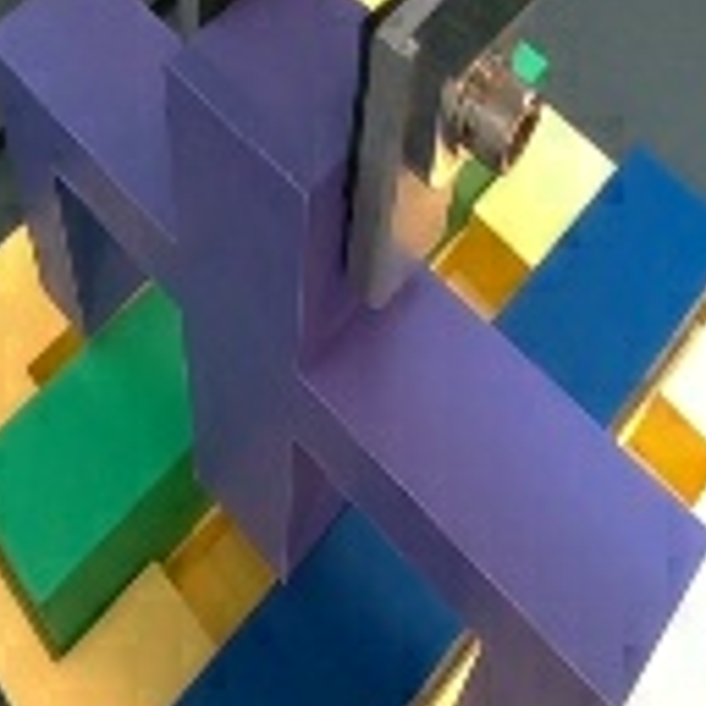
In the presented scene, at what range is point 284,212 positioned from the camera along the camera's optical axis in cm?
12.8

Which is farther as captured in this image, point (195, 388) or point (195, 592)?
point (195, 592)

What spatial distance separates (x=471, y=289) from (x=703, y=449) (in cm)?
8.5

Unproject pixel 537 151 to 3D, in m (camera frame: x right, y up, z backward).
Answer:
(0.063, 0.052, -0.305)

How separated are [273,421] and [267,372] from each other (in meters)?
0.011

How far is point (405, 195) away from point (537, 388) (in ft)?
0.142

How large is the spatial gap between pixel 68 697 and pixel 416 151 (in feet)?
0.512

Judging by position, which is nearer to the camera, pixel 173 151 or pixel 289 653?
pixel 173 151

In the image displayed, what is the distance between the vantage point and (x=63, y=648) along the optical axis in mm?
219

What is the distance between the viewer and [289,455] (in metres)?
0.169

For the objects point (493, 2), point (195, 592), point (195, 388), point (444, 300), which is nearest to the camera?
point (493, 2)

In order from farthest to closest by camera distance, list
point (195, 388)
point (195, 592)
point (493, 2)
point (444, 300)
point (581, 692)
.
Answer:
1. point (195, 592)
2. point (195, 388)
3. point (444, 300)
4. point (581, 692)
5. point (493, 2)

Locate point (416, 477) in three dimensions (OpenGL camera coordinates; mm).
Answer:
(10, -15, -144)

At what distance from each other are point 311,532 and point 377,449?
0.062 meters

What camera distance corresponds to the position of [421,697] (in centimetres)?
20.6

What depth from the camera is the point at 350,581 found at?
20.8cm

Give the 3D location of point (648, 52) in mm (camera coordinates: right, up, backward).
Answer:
(133, 103, -409)

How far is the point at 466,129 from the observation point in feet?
0.376

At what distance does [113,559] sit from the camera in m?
0.215

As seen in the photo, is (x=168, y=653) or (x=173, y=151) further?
(x=168, y=653)

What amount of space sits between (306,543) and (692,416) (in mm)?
129

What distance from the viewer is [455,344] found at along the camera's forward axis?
15.6 centimetres

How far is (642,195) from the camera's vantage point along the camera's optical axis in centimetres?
26.4
